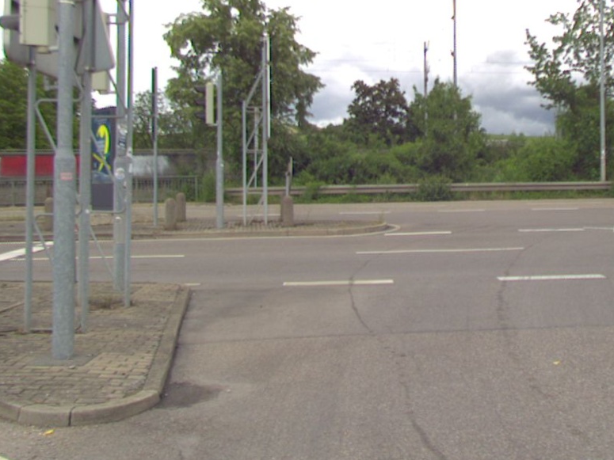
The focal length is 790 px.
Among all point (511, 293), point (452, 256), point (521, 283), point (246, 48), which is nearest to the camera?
point (511, 293)

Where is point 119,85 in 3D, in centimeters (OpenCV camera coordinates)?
(-223, -170, 970)

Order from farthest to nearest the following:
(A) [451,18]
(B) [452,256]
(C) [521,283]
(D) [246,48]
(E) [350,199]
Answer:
(A) [451,18], (D) [246,48], (E) [350,199], (B) [452,256], (C) [521,283]

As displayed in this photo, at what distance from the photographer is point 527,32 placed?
3332cm

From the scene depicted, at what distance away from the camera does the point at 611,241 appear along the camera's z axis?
13640mm

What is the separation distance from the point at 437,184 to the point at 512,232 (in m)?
15.3

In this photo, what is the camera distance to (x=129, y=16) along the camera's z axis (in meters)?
8.68

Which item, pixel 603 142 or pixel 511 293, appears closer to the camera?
pixel 511 293

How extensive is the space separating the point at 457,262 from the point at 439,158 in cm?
2086

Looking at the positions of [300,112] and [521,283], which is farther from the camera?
[300,112]

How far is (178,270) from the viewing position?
1179 cm

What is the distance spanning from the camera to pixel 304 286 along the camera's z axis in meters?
10.00

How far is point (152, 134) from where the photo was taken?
6115 cm

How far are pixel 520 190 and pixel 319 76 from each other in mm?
10022

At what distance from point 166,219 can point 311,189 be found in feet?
43.2

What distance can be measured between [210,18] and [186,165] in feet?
18.9

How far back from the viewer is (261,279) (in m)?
10.8

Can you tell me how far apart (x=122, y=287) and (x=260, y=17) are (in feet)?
82.9

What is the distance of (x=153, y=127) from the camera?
6383cm

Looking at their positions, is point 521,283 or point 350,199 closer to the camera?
point 521,283

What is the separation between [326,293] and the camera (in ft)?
31.1

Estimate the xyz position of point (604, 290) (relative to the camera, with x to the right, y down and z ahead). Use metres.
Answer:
(3.45, 0.69, 8.91)

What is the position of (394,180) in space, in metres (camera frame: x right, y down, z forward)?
(3.56, -1.95, 31.74)
